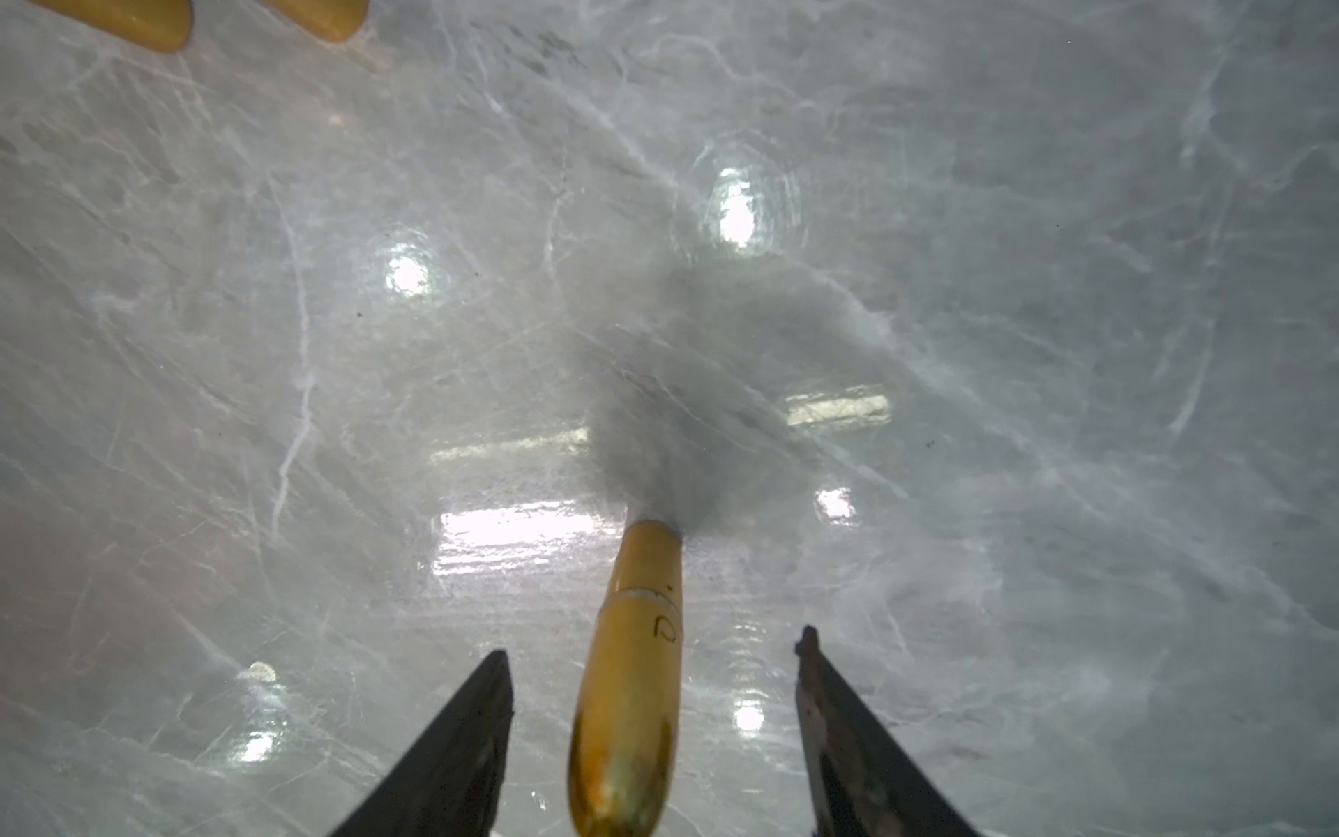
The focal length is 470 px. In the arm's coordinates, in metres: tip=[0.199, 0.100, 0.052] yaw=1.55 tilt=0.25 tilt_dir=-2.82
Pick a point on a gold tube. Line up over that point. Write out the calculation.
Gold tube: at (625, 727)
Going straight down, the gripper lands at: (658, 676)
Gap right in the image ≈ -0.004 m
Gap up in the image ≈ 0.006 m (as if seen from straight overhead; perspective puts the point's pixel below the landing spot)
Image right, in the arm's axes = (cos(yaw), sin(yaw)) = (cos(1.55), sin(1.55)) = (0.021, 1.000)
Image up, in the arm's axes = (-sin(yaw), cos(yaw)) = (-1.000, 0.021)
Move = gap right × image right + gap up × image up = -0.004 × (0.021, 1.000) + 0.006 × (-1.000, 0.021) = (-0.006, -0.004) m
Target = tip + move = (0.199, 0.100) + (-0.006, -0.004) = (0.193, 0.096) m
Length of the move = √((-0.006)² + (-0.004)²) = 0.007 m
Lined up to begin with (within 0.02 m)? 0.007 < 0.02, so yes
